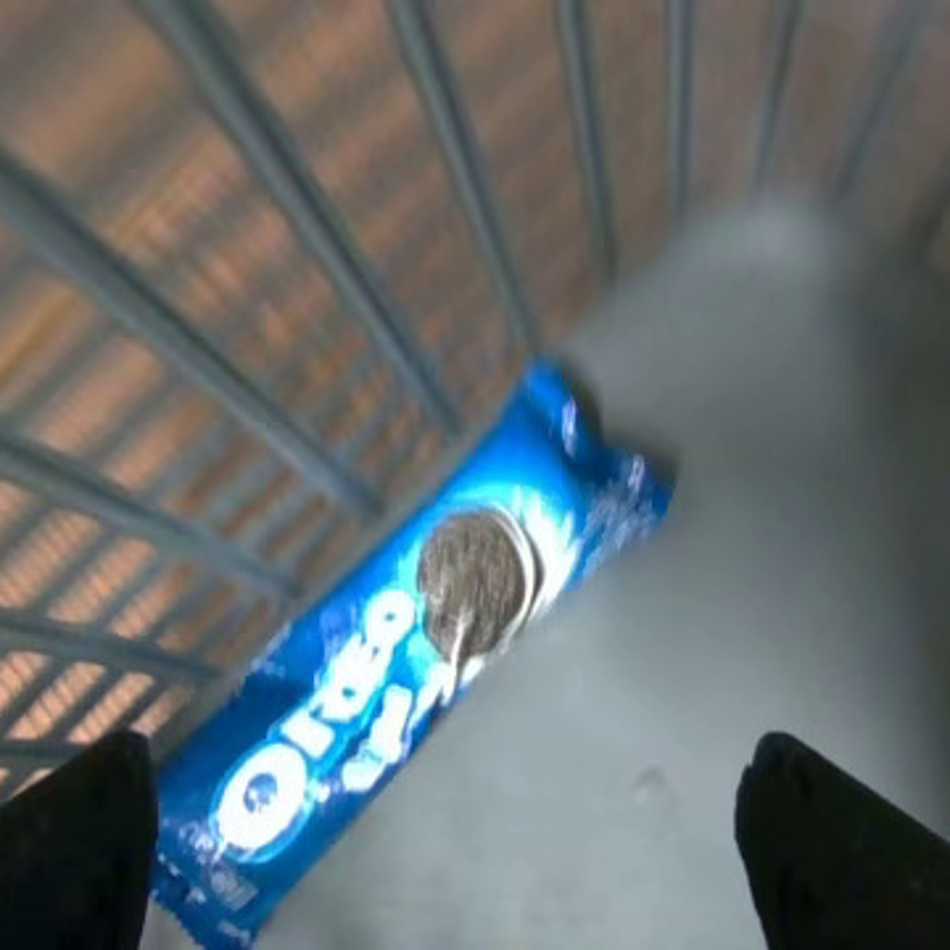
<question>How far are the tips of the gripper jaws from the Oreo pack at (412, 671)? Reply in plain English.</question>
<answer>From the fingertips, the distance to the Oreo pack at (412, 671) comes to 15.3 centimetres.</answer>
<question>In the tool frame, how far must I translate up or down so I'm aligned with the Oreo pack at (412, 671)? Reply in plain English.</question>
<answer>In the tool frame, the vertical correction needed to align with the Oreo pack at (412, 671) is 8.7 centimetres down.</answer>
